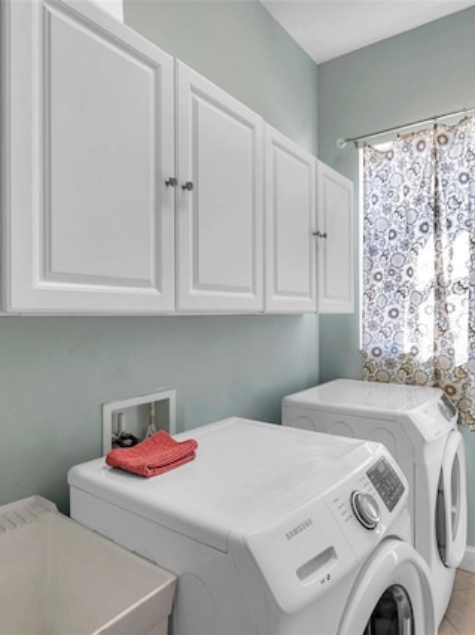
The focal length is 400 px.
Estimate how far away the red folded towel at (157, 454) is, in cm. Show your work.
Edges: (118, 469), (193, 439)
Real span ≈ 23.9 cm
Apparent span = √((193 - 118)² + (469 - 439)²) = 81 px
Distance = focal length × real span / apparent span = 400 × 23.9 / 81 = 118.0 cm
